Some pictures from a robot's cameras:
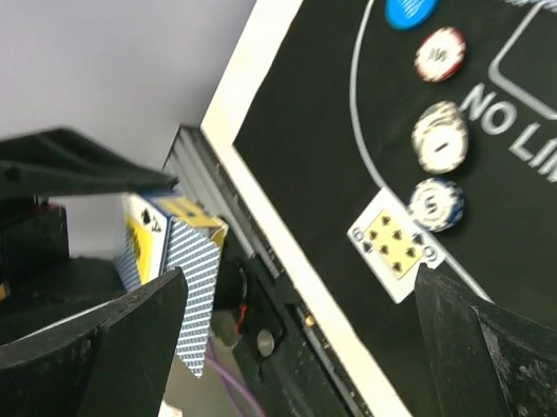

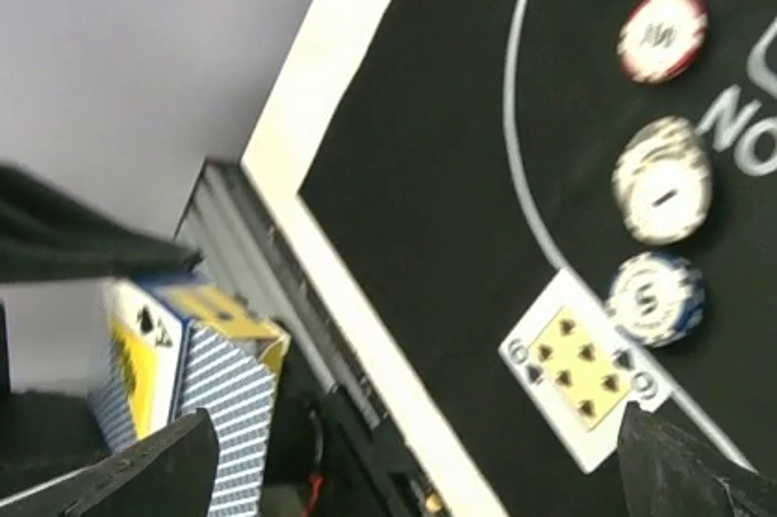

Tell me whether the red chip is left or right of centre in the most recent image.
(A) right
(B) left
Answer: A
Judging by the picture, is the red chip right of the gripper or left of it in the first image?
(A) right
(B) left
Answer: A
